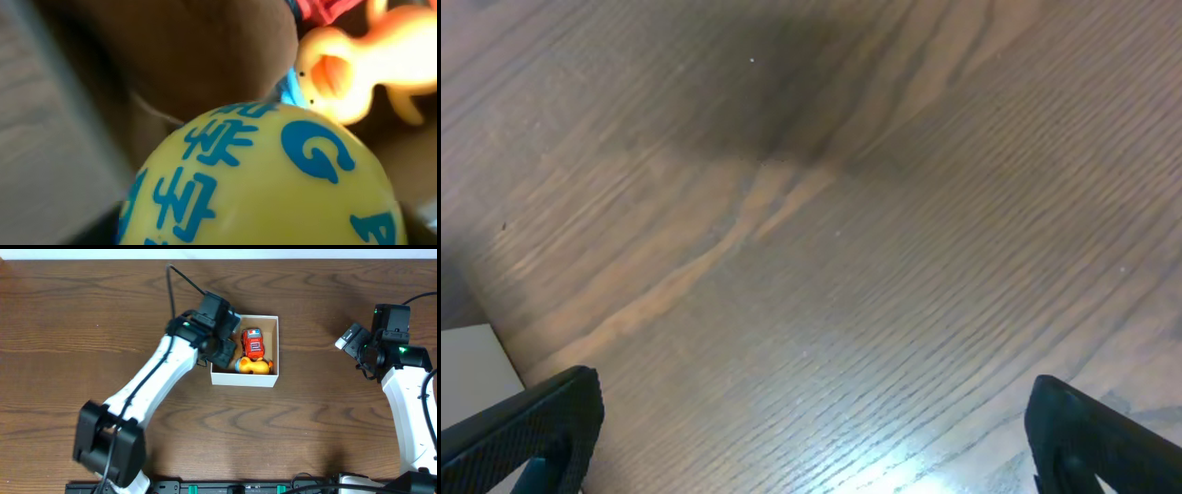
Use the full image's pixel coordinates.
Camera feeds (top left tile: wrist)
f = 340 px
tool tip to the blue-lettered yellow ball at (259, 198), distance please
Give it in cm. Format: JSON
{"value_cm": 3.9}
